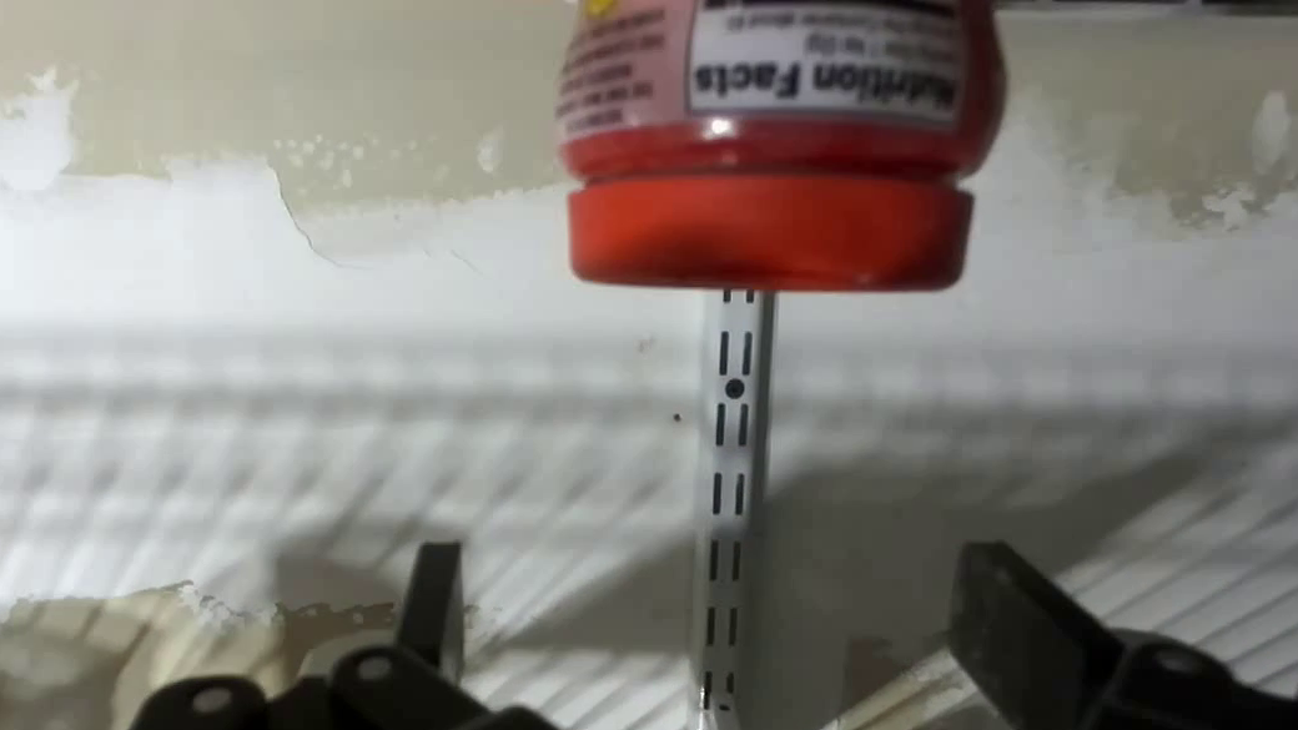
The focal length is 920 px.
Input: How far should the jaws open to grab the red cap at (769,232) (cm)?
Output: 1.6 cm
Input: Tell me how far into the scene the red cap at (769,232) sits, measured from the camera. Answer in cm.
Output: 12.5 cm
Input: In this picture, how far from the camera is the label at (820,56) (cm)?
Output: 11.7 cm
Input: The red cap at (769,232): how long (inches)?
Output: 2.3 in
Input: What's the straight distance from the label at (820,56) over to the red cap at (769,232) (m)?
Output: 0.023 m
